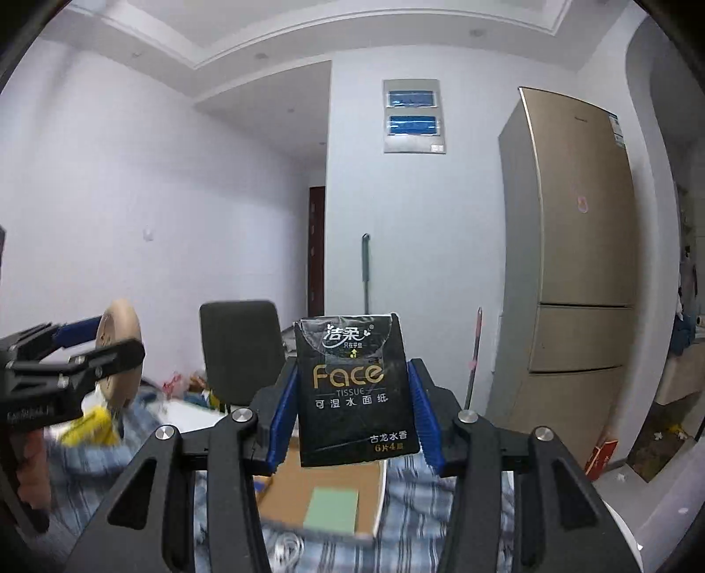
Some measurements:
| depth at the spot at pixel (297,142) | 2941 millimetres. |
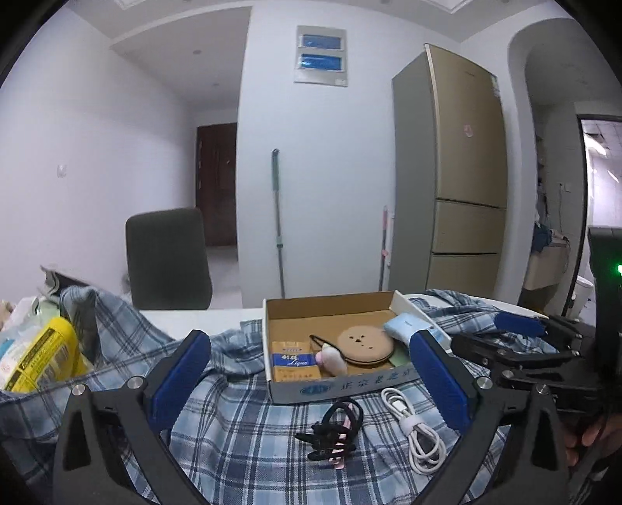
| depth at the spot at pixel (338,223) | 1416 millimetres. |
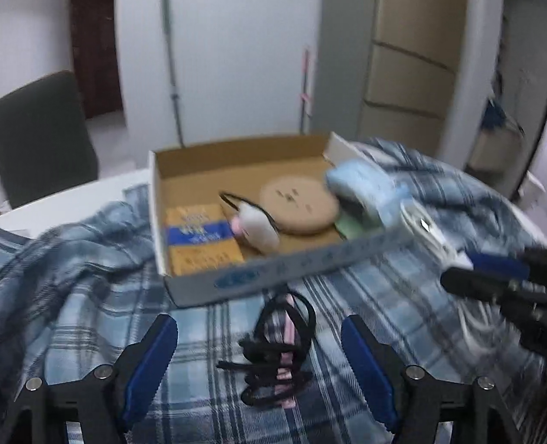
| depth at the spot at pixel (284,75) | 1222 millimetres. |
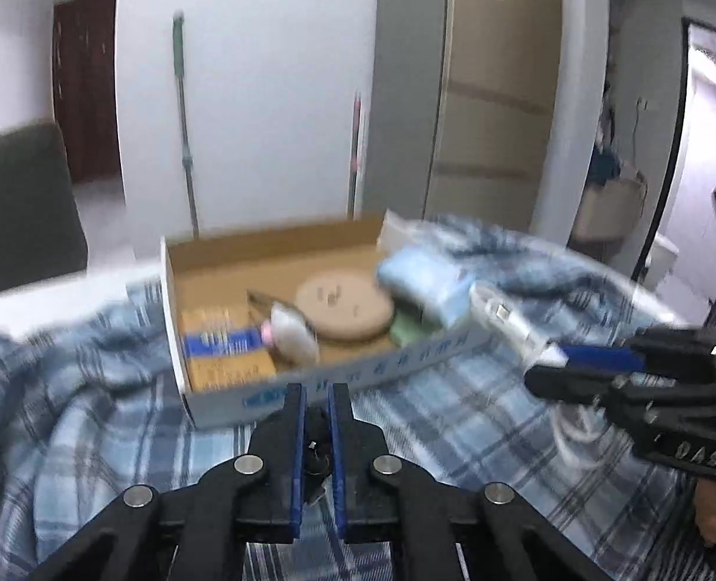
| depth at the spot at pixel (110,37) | 2247 millimetres. |
